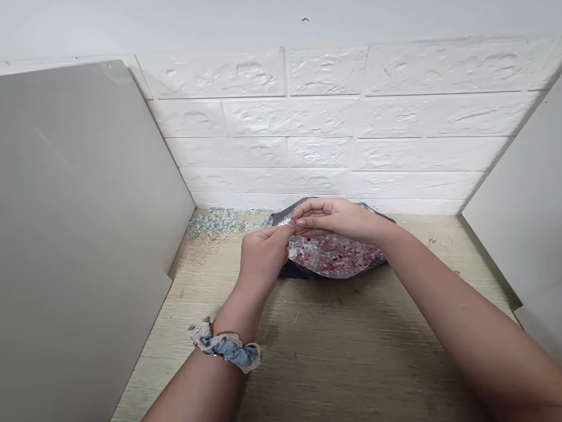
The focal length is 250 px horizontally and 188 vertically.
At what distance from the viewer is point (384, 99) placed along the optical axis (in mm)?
338

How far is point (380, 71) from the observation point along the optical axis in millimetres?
308

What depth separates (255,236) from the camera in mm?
297

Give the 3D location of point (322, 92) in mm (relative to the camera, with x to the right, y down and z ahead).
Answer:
(56, -213, 335)

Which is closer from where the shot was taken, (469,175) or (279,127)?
(279,127)

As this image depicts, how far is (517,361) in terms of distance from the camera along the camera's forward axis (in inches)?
8.69

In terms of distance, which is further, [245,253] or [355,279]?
[355,279]

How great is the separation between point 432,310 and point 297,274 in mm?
161

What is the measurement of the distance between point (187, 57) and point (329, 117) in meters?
0.213

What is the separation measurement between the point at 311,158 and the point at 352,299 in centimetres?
29.0

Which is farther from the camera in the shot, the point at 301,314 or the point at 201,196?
the point at 201,196

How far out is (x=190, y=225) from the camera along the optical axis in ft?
1.624

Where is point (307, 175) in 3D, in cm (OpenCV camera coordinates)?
(4.7, -8.5, 45.3)

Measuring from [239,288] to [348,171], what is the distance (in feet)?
1.007

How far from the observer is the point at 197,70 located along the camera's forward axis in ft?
1.069

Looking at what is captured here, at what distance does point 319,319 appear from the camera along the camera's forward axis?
0.331 metres

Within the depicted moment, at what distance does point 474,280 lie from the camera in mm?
378

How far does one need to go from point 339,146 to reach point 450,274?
27.3 centimetres

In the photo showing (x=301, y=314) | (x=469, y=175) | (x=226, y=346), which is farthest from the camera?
(x=469, y=175)

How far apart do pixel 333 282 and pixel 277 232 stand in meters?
0.154

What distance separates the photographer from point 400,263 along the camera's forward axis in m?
0.276

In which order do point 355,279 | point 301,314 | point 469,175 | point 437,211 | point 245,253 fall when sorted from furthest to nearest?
point 437,211
point 469,175
point 355,279
point 301,314
point 245,253

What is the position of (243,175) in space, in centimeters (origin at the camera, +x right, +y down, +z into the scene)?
(-7.1, -8.9, 47.2)
